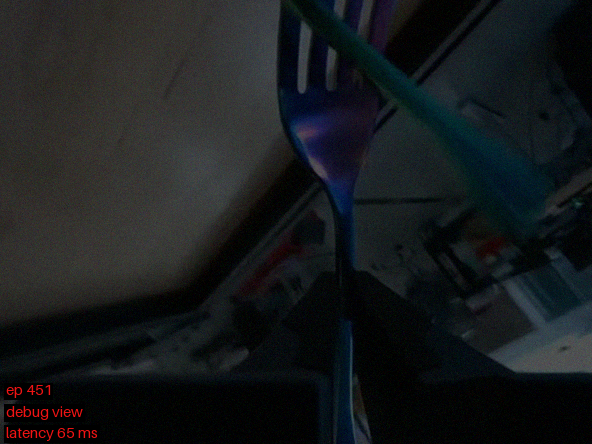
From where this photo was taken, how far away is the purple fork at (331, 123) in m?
0.096

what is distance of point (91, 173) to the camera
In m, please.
0.165

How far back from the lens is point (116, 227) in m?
0.205

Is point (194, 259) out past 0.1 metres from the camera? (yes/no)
Yes

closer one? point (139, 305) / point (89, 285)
point (89, 285)

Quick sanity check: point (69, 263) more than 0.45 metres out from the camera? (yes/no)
No

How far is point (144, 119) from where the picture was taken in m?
0.155

